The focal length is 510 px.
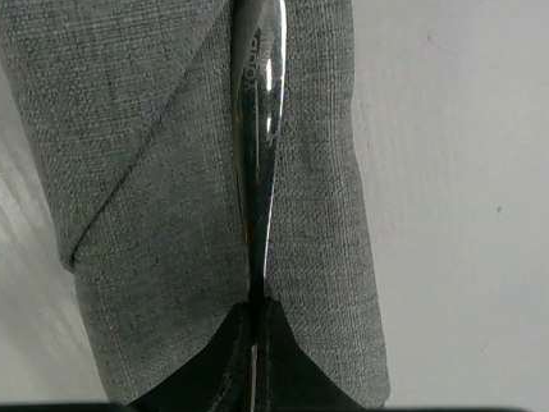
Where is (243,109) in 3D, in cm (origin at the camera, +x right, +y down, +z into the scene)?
(-0.8, -2.4, 13.0)

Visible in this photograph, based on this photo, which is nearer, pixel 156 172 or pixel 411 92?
pixel 156 172

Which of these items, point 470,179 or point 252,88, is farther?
point 470,179

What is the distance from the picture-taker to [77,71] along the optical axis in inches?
4.70

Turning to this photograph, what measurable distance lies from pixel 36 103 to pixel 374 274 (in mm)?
108

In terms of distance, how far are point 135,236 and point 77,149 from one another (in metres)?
0.027

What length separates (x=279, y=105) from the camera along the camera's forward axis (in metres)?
0.132

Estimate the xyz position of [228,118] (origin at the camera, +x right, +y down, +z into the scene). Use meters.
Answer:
(-0.012, -0.022, 0.132)

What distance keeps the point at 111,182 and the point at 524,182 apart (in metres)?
0.141

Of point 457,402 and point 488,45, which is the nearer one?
point 488,45

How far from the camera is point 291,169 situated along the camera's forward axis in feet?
0.452

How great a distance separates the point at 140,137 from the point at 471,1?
104 millimetres

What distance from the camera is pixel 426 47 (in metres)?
0.154

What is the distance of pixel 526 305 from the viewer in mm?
204

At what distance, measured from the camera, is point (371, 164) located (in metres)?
0.163

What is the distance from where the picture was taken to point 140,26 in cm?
11.9

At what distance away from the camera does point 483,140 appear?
0.170 m
